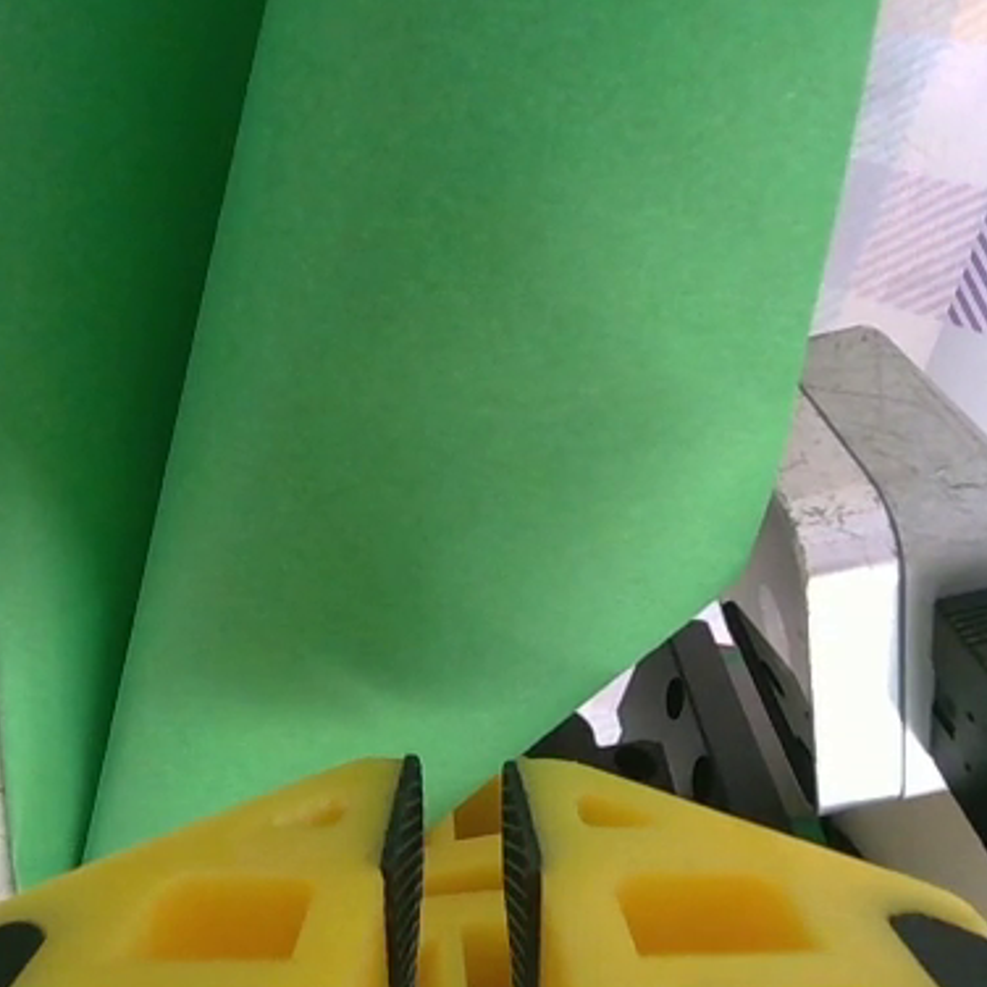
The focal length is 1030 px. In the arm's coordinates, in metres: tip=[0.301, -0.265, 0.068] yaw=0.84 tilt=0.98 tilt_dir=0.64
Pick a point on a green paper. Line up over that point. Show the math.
Green paper: at (557, 77)
Spot straight below the gripper: (126, 613)
Offset right in the image: about 0.017 m
Offset up in the image: about 0.061 m
Image right, in the arm's axes = (cos(yaw), sin(yaw)) = (cos(0.84), sin(0.84)) = (0.667, 0.745)
Image up, in the arm's axes = (-sin(yaw), cos(yaw)) = (-0.745, 0.667)
Move = offset right * image right + offset up * image up = 0.017 * (0.667, 0.745) + 0.061 * (-0.745, 0.667) = (-0.034, 0.053) m
Target = tip + move = (0.301, -0.265) + (-0.034, 0.053) = (0.267, -0.212) m
Distance to move = sqrt((-0.034)^2 + 0.053^2) = 0.063 m
Lined up already (within 0.02 m)? 0.063 >= 0.02, so no
